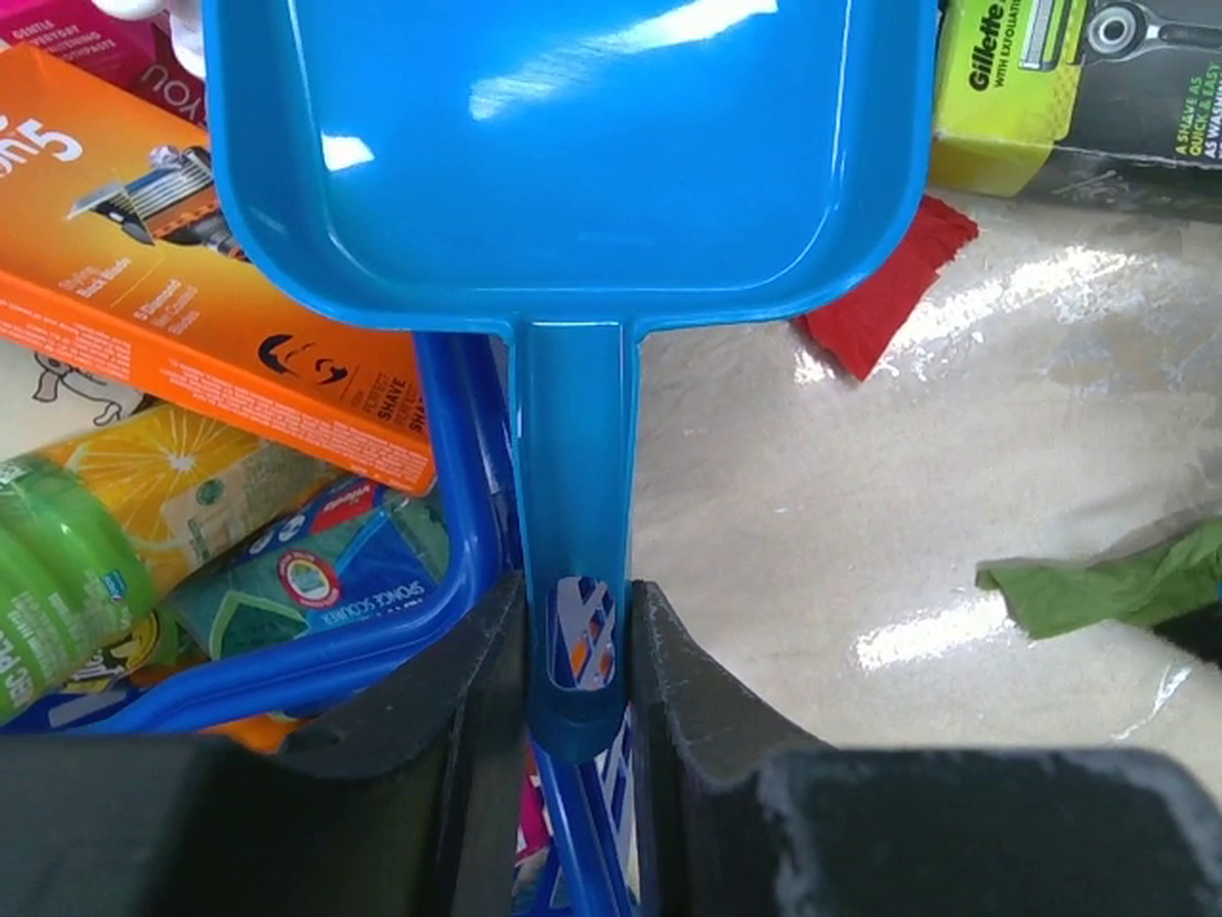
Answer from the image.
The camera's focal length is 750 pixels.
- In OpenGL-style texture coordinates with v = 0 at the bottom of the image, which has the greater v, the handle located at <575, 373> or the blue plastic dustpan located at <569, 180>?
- the blue plastic dustpan
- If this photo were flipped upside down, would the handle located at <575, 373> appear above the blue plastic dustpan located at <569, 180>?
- yes
